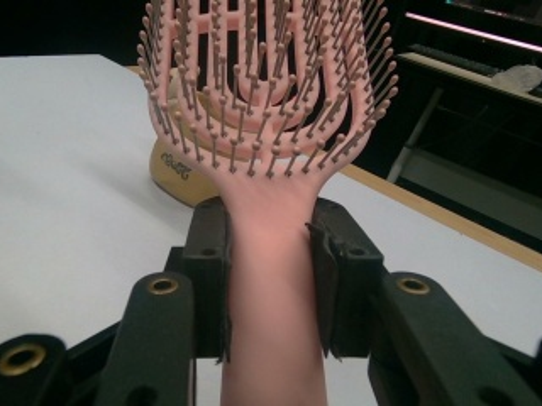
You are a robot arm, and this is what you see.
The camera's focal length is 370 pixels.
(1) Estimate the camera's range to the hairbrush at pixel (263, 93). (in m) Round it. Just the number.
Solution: 0.09
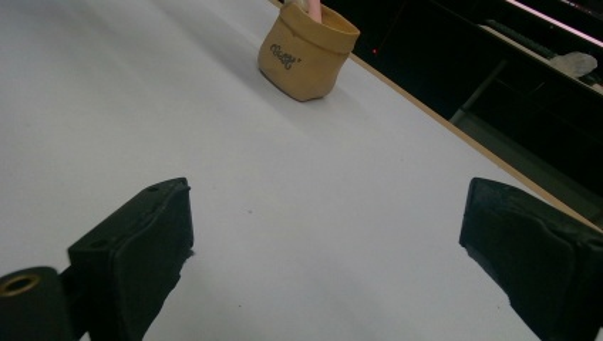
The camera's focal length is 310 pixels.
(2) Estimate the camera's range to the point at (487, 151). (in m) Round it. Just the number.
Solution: 0.49
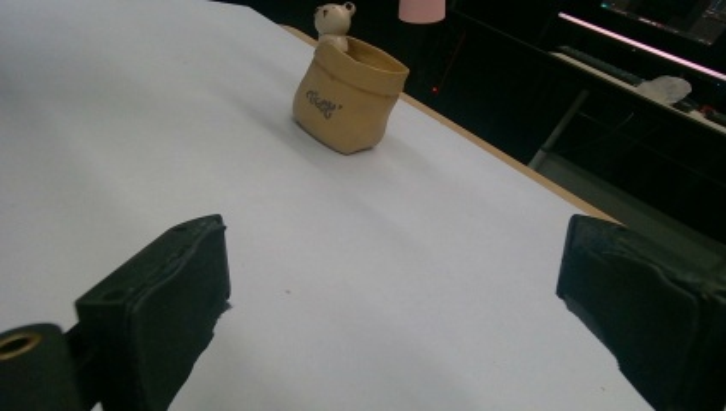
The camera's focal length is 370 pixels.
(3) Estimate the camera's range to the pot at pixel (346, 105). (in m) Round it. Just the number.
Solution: 0.29
